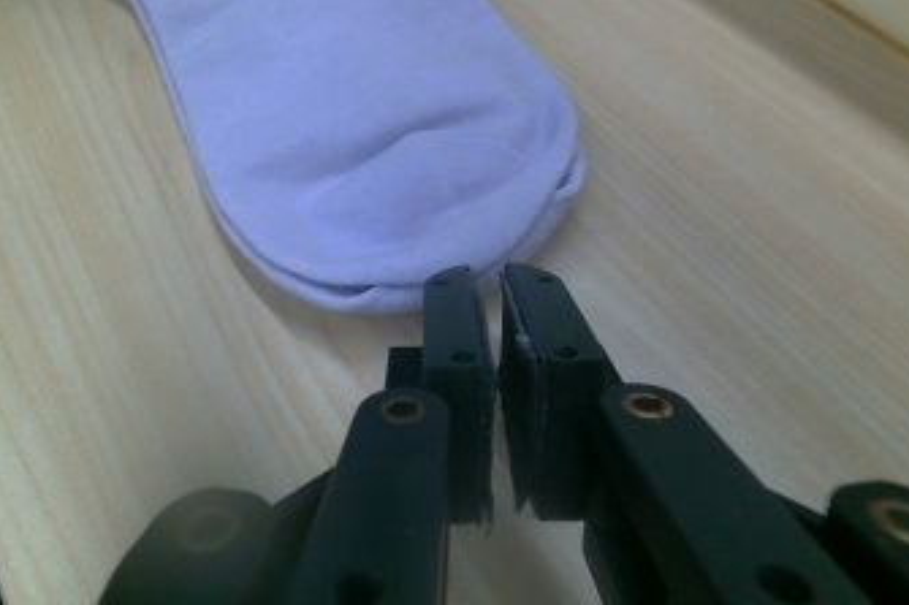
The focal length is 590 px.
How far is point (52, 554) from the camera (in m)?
0.103
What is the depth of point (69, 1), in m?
0.169
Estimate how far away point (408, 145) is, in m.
0.122
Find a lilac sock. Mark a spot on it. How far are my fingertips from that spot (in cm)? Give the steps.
Where the fingertips would meet: at (482, 313), depth ≈ 11.2 cm
Lilac sock: at (378, 118), depth ≈ 12.7 cm
Forward = object depth − fingertip depth = 12.7 − 11.2 = 1.5 cm
Right of the fingertips ≈ -2.1 cm
Down from the fingertips ≈ -4.1 cm
Straight-line distance = √(forward² + right² + down²) = √(1.5² + (-2.1)² + (-4.1)²) = 4.8 cm
